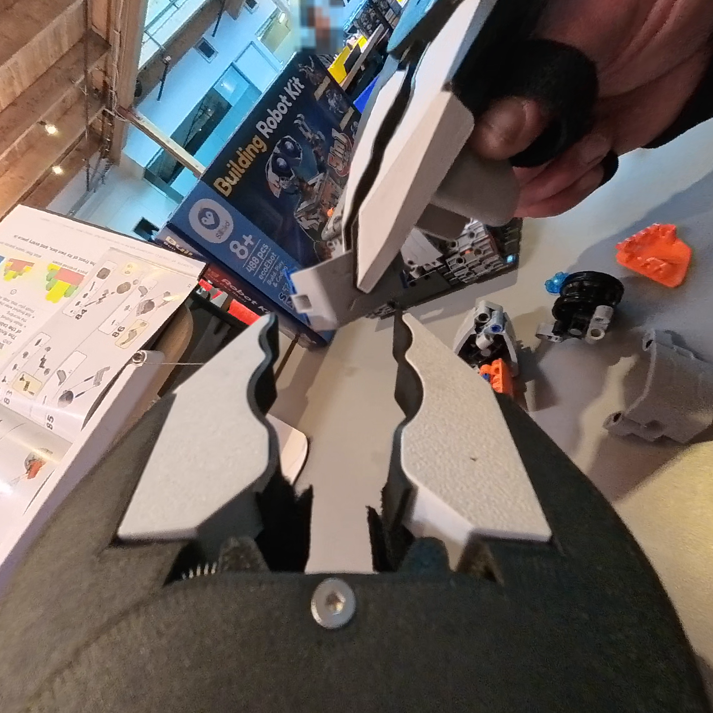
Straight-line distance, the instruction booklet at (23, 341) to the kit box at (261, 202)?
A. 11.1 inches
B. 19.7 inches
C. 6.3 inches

A. 11.1 inches

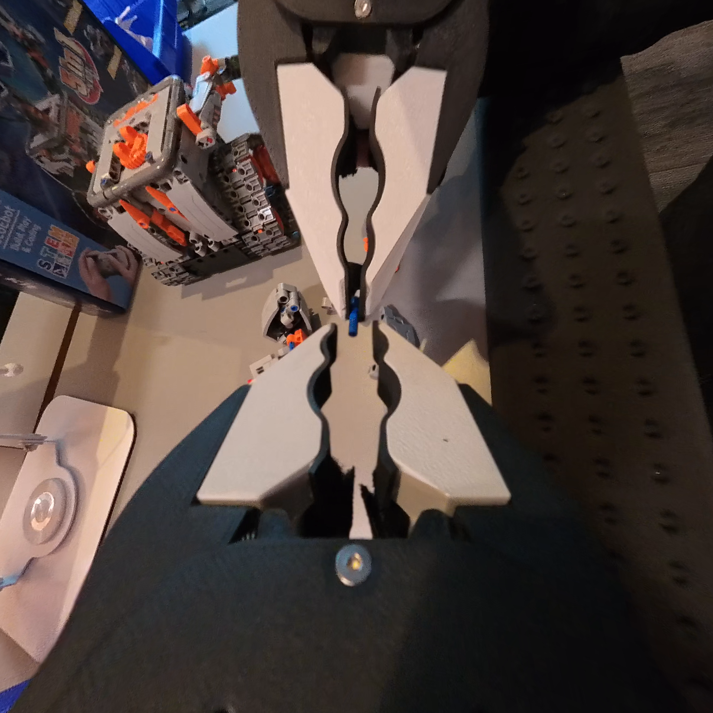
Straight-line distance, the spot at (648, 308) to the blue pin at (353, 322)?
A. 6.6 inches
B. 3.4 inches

A. 6.6 inches

